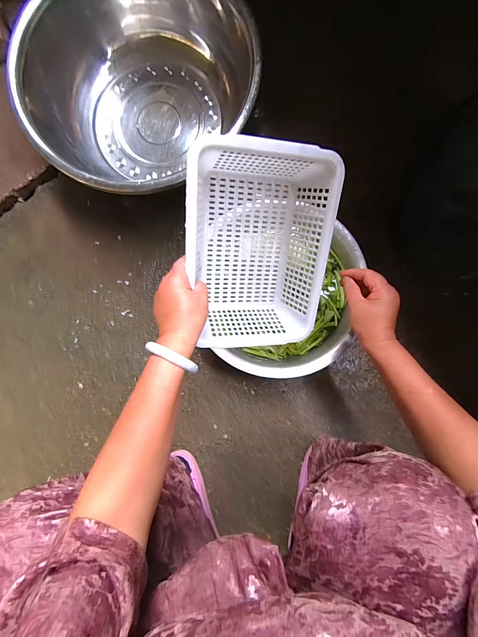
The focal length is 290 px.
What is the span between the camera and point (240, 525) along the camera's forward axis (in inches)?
24.23

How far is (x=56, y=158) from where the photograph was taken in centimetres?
53.6

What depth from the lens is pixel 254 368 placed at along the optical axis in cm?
54.5

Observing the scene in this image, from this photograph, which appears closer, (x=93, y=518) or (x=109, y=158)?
(x=93, y=518)

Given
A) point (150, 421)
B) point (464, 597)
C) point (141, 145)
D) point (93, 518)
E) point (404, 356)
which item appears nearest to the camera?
point (464, 597)

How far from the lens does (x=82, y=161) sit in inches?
25.18

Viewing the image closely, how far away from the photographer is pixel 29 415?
67.7 centimetres

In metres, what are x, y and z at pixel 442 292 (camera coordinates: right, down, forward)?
(0.452, -0.057, 0.637)

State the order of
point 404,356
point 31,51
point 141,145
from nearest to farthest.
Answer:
1. point 404,356
2. point 31,51
3. point 141,145

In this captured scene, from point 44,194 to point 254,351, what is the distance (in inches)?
25.86

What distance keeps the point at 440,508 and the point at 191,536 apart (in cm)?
40.7

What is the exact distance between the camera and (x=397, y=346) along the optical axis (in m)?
0.40

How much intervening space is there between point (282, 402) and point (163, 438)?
36.4 cm

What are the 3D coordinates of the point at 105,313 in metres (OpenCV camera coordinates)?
(-0.321, -0.013, 0.689)

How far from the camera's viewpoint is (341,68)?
2.221 ft

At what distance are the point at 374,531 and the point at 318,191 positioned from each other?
1.395 feet

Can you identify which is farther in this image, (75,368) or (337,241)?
(75,368)

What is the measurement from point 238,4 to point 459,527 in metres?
0.82

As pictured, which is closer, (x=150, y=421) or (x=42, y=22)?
(x=150, y=421)

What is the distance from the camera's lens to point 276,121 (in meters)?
0.79

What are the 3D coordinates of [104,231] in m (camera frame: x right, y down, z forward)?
(-0.331, -0.213, 0.704)

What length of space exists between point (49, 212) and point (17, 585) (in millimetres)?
750

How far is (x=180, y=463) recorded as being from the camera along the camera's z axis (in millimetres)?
598
